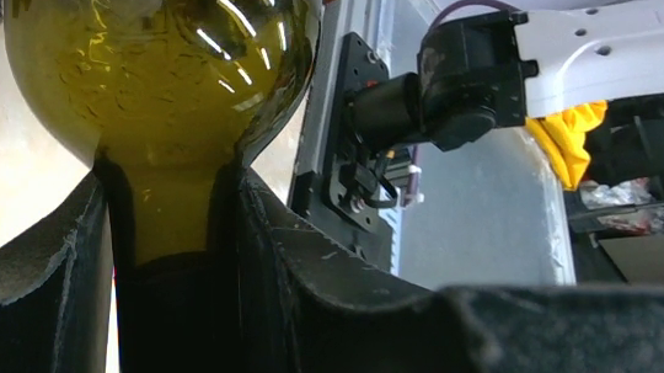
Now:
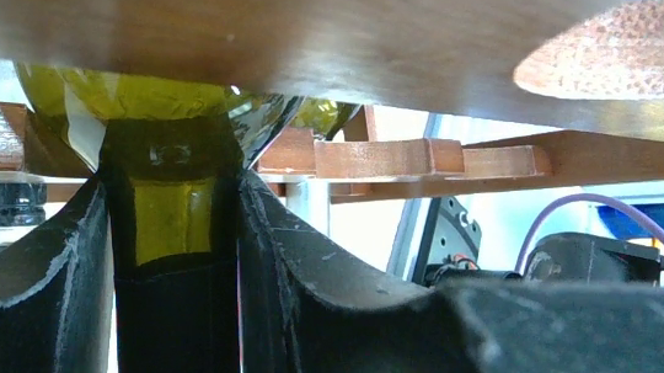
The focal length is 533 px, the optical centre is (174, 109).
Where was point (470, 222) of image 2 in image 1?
[377, 61]
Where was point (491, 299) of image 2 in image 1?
on the gripper
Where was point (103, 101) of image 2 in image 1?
moved
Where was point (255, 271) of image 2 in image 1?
on the gripper
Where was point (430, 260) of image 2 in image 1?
[346, 84]
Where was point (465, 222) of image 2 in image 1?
[372, 60]
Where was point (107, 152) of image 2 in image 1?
moved
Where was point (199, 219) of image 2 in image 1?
moved
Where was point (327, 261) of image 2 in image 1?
on the gripper
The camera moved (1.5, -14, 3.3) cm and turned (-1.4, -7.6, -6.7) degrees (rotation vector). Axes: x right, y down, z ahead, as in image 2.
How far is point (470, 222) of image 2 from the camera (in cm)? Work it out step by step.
In image 1: (377, 61)
Lens distortion: small
With the camera's turn undone = (377, 61) rotated by (1.4, 7.6, 6.7) degrees = (469, 74)
Disparity in y = 74 − 222 = -148 px
Pixels from centre = 74 − 109 = -35 px
Depth = (focal length × move down − pixels from centre × move ahead) / disparity = (533 × (-14) − (-35) × 3.3) / (-148) = (-7462 − (-115.5)) / (-148) = -7346.5 / (-148) = 49.6 cm
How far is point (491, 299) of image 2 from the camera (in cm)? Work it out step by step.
In image 1: it moves with the camera, so can't triangulate
Depth ≈ 3.4 cm
